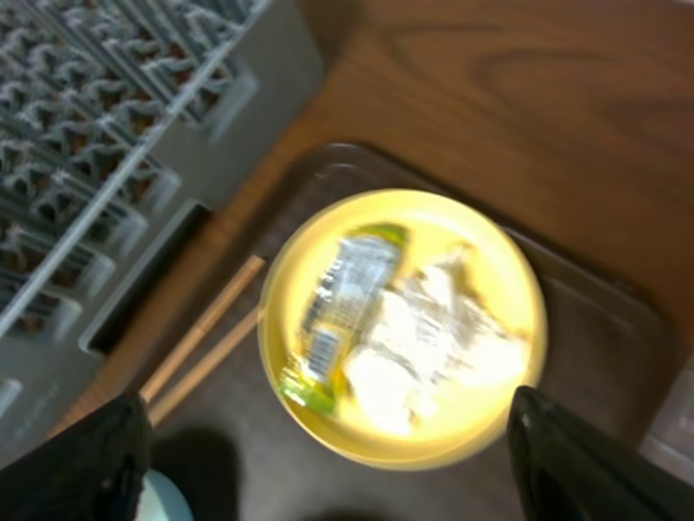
I need the actual distance from point (x=268, y=324) to point (x=52, y=102), not the on-screen one. Tell me briefly. The direct distance between point (x=268, y=324) and point (x=52, y=102) works out to 35.0 cm.
Find the distance between point (x=52, y=102) and the camera. Tell me briefly. From where the picture was taken, point (x=52, y=102) is about 46.6 cm away.
How much distance separates the camera from point (x=260, y=316)? Tell me briefly. In camera coordinates, point (x=260, y=316) has a depth of 35.4 cm.
closer one? point (x=568, y=424) / point (x=693, y=67)
Tell me briefly. The nearer to the camera, of point (x=568, y=424) and point (x=693, y=67), is point (x=568, y=424).
Distance of point (x=560, y=25) from the lens? Tell me briefly. Point (x=560, y=25) appears at a camera distance of 37.7 cm.
What's the depth of point (x=268, y=324) in this frame? Tell me briefly. Point (x=268, y=324) is at a depth of 33.7 cm.
does the camera sit more than 70 cm from point (x=409, y=212) no
